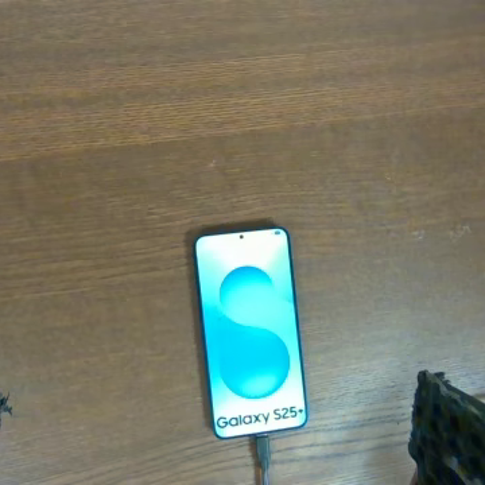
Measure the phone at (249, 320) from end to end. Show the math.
Actual span: about 15.7 cm
Endpoints: (240, 232), (262, 433)
Span in the image = sqrt((262 - 240)^2 + (433 - 232)^2) = 202 px
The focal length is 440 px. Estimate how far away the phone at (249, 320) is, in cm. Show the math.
Depth = focal length * actual span / span in the image = 440 * 15.7 / 202 = 34.2 cm
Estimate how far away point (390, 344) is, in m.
0.362
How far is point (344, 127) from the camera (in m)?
0.363
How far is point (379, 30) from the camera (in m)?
0.370
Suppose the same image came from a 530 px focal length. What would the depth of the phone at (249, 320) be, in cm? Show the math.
Depth = focal length * actual span / span in the image = 530 * 15.7 / 202 = 41.2 cm
